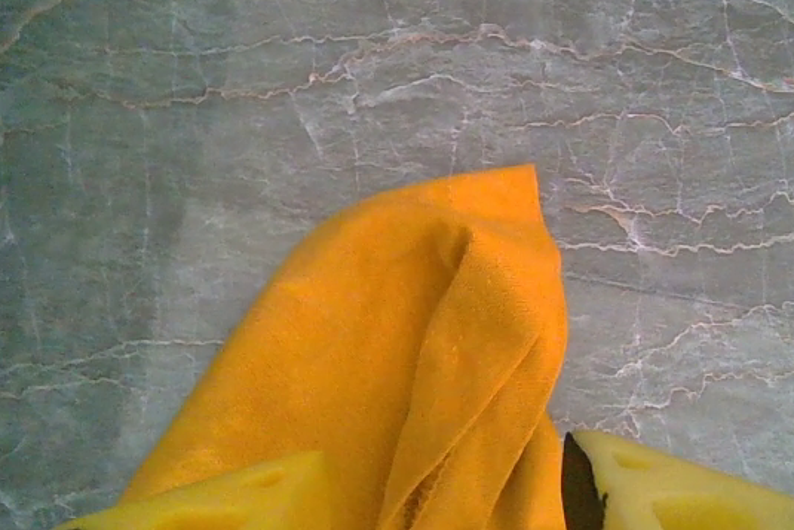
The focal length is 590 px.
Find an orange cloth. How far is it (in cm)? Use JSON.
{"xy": [401, 348], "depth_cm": 13.9}
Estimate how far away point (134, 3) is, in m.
0.146
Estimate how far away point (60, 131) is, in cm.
14.2
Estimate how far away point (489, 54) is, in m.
0.152
